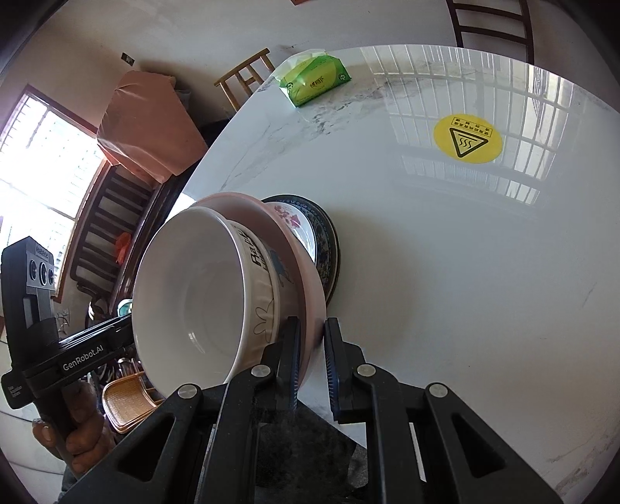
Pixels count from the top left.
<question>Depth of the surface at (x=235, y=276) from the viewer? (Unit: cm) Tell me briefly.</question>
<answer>15.3 cm from the camera.</answer>
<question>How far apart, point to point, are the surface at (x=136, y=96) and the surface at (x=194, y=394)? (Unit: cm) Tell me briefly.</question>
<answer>Approximately 233.3 cm.</answer>
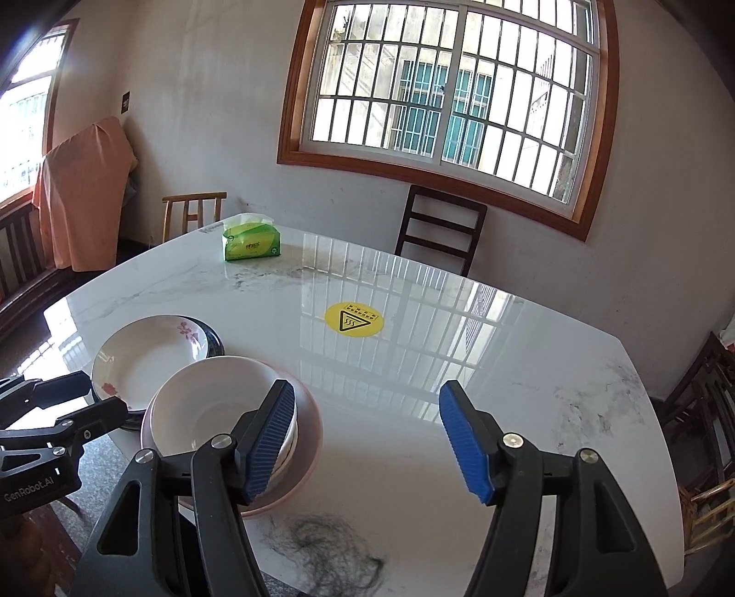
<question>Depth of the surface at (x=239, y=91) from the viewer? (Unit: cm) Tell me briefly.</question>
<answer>104.4 cm from the camera.</answer>
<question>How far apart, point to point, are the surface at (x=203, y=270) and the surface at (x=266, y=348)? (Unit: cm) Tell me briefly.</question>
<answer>Approximately 28.5 cm.</answer>
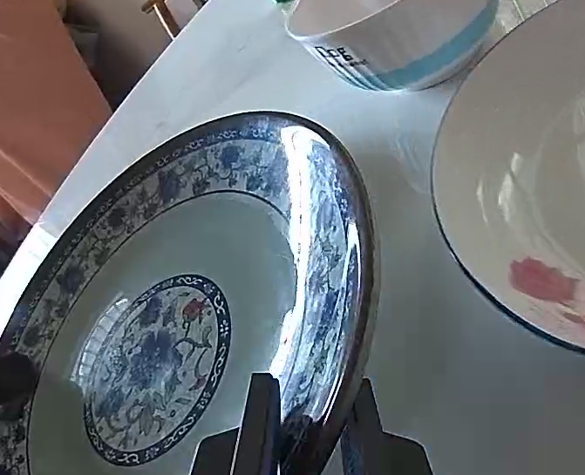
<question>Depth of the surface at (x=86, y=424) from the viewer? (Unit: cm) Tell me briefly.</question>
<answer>18.1 cm from the camera.</answer>
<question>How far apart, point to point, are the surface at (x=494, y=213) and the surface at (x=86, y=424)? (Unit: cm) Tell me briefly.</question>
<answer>Approximately 16.4 cm.</answer>
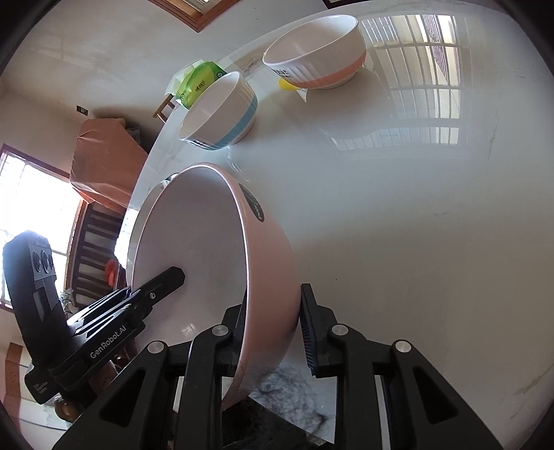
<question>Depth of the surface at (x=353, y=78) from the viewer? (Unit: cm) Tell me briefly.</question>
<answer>16.9 cm from the camera.</answer>
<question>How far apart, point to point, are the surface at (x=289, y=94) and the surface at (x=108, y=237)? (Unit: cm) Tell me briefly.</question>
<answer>Approximately 282.1 cm.</answer>
